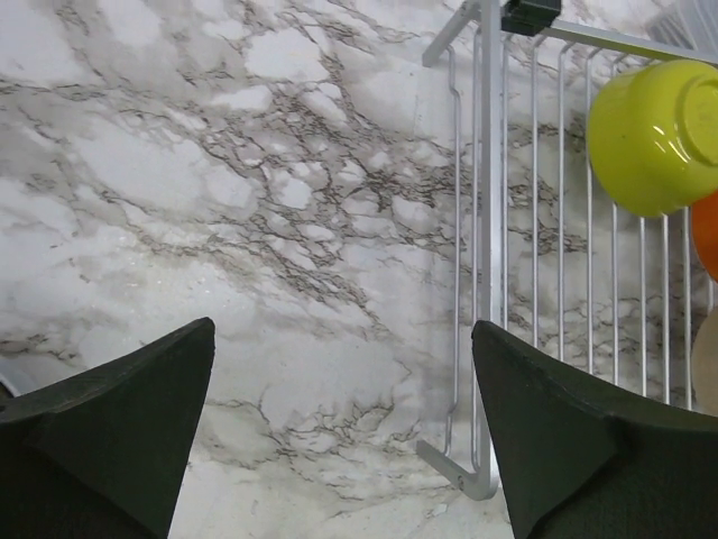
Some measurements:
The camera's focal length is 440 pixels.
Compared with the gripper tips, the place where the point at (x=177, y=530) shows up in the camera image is lower.
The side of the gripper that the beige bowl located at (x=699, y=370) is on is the right.
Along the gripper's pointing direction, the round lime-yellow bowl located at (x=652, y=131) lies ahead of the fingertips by 17.2 cm.
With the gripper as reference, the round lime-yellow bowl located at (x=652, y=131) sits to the right.
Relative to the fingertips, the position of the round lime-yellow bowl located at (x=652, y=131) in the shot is higher.
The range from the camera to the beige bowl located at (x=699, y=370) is 33.4 cm.
